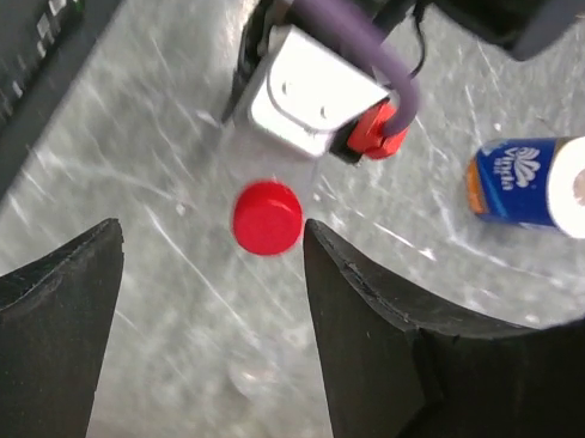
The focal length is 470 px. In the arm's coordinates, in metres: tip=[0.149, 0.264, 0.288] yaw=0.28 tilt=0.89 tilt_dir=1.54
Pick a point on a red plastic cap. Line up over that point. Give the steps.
Red plastic cap: at (268, 218)
Spot straight below the gripper: (112, 181)
Error right in the picture ≈ 0.038 m
Error up in the picture ≈ -0.003 m
Picture right, in the arm's axes = (cos(yaw), sin(yaw)) = (cos(0.28), sin(0.28)) = (0.961, 0.276)
Picture up, in the arm's axes = (-sin(yaw), cos(yaw)) = (-0.276, 0.961)
Move = error right × picture right + error up × picture up = 0.038 × (0.961, 0.276) + (-0.003) × (-0.276, 0.961) = (0.037, 0.008) m
Goal = tip + move = (0.149, 0.264) + (0.037, 0.008) = (0.186, 0.272) m
Length of the move = √(0.037² + 0.008²) = 0.038 m
Lined up before the move (within 0.02 m)? 0.038 ≥ 0.02, so no
